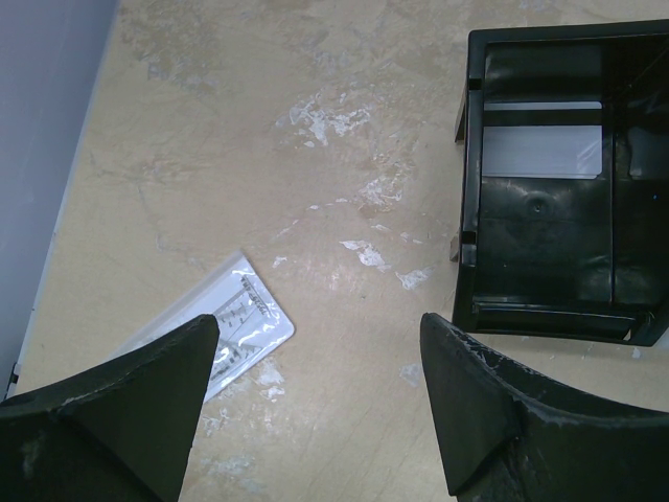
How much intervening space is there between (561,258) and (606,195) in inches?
2.13

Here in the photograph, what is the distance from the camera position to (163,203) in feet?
1.161

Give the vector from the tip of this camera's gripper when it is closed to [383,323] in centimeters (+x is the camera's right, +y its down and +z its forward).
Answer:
(4.1, 2.7, 15.9)

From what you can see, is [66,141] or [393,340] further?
[66,141]

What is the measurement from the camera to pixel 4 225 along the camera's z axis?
35.9cm

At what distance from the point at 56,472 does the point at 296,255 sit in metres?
0.266

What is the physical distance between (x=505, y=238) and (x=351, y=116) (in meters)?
0.153

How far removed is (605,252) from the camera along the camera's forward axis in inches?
10.99

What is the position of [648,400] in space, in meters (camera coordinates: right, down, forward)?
(0.206, 0.097, 0.268)

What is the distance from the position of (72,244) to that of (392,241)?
0.953ft

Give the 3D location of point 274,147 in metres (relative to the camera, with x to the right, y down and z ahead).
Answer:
(-0.054, -0.089, 0.339)

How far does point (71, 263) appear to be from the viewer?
36.6cm

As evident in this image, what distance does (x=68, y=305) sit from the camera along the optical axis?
1.188ft

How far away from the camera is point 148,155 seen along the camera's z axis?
0.362 metres

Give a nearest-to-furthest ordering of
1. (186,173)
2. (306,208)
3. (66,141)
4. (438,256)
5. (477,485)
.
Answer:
(477,485) → (438,256) → (306,208) → (186,173) → (66,141)

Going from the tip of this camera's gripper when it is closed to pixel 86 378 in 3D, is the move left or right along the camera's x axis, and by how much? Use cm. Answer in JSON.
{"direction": "left", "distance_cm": 4.6}

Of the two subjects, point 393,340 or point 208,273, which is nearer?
point 393,340

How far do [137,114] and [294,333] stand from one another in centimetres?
24.7

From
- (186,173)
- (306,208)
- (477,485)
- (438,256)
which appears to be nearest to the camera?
(477,485)

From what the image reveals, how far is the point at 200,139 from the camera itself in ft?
1.160

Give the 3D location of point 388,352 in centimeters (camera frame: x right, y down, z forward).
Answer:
(3.6, 7.3, 30.4)

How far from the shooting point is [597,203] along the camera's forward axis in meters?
0.283

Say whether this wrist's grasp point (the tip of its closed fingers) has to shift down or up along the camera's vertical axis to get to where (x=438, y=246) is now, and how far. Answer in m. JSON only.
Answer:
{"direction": "up", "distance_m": 0.031}

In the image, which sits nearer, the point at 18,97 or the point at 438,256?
the point at 438,256

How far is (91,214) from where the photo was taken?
1.206 ft

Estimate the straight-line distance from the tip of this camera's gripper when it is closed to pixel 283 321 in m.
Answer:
0.177

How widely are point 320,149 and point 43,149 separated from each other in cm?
26.5
